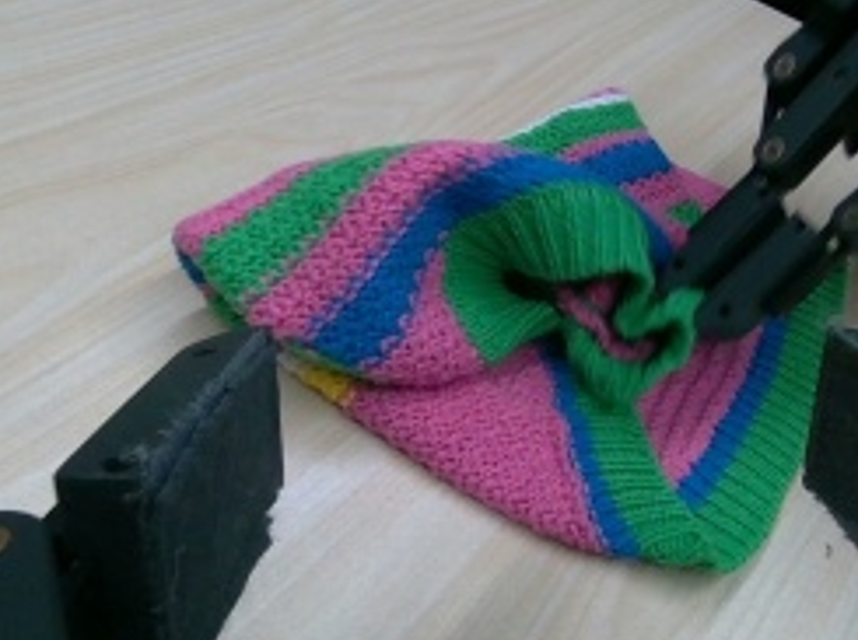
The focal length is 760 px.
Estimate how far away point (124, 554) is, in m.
0.066
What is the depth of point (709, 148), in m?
0.316
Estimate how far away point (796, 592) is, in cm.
18.1
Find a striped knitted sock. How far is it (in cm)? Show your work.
Position in the image: (436, 264)
Edges: (354, 155), (788, 481)
Size in pixels = sqrt((788 - 354)^2 + (481 - 155)^2) = 543 px
True size: about 13.7 cm
Depth = focal length * true size / size in pixels = 760 * 13.7 / 543 = 19.2 cm
